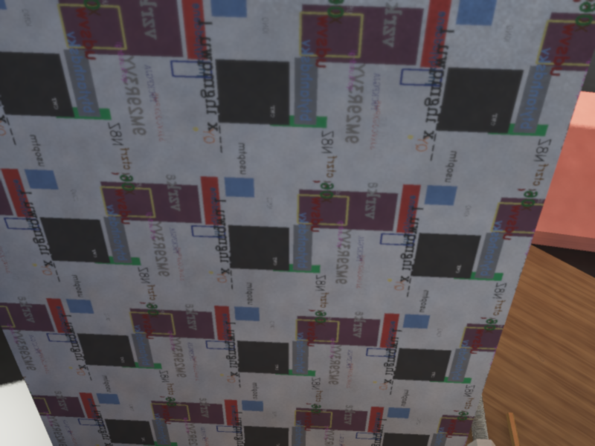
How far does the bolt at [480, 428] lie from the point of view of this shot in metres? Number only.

0.376

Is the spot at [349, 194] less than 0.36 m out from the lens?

Yes

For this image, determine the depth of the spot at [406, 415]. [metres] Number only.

0.325

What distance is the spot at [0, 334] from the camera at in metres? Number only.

0.428

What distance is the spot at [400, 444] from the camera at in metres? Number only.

0.342

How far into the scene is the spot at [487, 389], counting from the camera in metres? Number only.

0.404

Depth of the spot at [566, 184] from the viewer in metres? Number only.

0.508

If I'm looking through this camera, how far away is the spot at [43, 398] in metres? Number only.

0.330

